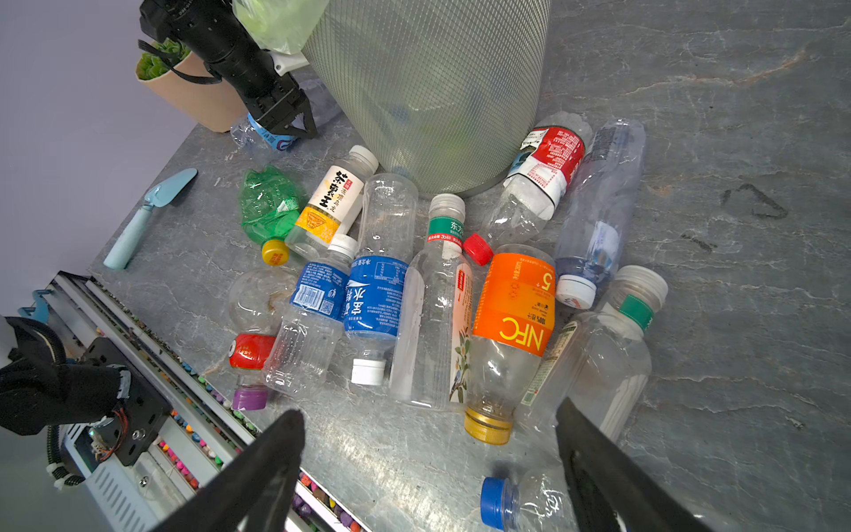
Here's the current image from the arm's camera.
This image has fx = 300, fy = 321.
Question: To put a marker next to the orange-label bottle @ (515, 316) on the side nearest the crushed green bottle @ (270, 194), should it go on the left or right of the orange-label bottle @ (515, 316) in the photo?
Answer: Left.

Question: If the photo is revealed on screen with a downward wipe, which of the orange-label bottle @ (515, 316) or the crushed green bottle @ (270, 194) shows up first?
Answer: The crushed green bottle.

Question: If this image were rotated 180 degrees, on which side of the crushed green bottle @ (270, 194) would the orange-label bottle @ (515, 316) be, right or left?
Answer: Left.

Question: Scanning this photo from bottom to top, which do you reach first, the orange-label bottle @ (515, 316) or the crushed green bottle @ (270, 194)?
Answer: The orange-label bottle.

